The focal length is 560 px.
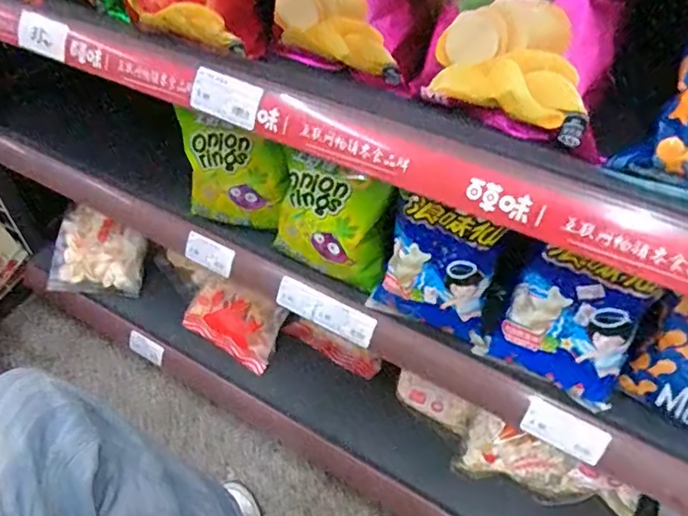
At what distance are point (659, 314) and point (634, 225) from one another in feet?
0.498

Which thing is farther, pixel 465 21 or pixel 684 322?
pixel 684 322

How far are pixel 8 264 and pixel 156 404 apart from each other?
45.9 centimetres

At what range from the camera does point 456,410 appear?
2.848 ft

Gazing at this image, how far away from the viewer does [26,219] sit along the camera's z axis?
1.204 meters

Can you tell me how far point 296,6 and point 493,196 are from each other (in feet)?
0.768

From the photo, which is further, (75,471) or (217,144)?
(217,144)

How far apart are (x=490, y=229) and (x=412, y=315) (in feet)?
0.553

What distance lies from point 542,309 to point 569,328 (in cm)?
3.0

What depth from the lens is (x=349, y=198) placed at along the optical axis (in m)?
0.600

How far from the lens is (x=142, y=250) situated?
3.648ft

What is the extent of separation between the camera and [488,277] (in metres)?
0.560

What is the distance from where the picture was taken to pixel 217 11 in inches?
21.49

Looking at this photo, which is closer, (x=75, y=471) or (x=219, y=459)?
(x=75, y=471)

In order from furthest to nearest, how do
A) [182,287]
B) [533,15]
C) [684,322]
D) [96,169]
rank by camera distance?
[182,287] → [96,169] → [684,322] → [533,15]

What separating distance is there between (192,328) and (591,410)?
695mm

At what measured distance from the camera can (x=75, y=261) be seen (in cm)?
112.5

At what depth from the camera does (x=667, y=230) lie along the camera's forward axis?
406mm

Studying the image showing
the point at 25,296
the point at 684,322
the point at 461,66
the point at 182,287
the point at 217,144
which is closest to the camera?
the point at 461,66

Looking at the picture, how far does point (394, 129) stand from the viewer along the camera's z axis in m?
0.494

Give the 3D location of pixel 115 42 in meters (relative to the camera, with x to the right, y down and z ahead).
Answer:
(-0.260, -0.242, 0.644)

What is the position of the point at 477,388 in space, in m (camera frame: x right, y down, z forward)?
(0.151, 0.149, 0.641)

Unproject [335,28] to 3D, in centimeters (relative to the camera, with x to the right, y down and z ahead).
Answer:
(-0.9, -19.1, 49.4)
